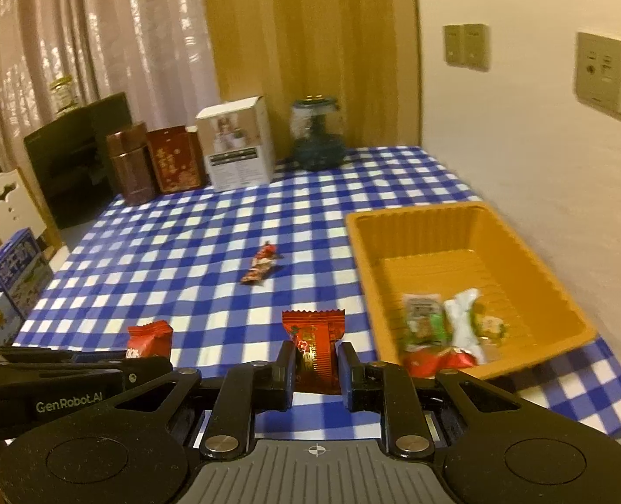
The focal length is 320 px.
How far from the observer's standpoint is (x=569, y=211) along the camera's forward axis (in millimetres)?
333

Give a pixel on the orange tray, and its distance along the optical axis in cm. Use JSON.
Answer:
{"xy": [531, 253], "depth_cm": 32.5}

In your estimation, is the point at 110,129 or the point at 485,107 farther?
the point at 110,129

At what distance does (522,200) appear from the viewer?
1.450ft

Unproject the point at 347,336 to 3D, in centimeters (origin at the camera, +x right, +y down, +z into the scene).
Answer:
(4.1, 9.3, 35.1)

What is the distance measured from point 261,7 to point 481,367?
819 mm

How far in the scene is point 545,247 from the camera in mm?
395

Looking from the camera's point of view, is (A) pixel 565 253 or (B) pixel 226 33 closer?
(A) pixel 565 253

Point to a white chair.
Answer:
[3, 201]

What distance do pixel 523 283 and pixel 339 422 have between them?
0.27m

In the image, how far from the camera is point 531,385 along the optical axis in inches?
9.99

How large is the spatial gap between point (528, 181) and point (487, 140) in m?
0.14

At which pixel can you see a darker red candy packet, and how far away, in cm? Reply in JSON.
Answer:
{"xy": [315, 347], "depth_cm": 14.1}

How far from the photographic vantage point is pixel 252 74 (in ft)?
2.32

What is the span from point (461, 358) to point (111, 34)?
1945mm

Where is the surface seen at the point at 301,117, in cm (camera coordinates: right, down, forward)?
(-2.1, -29.9, 68.4)

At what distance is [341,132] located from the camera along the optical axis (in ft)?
2.37

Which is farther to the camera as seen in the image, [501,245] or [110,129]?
[110,129]

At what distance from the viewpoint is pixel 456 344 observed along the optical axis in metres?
0.30

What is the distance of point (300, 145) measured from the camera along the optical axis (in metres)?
0.73
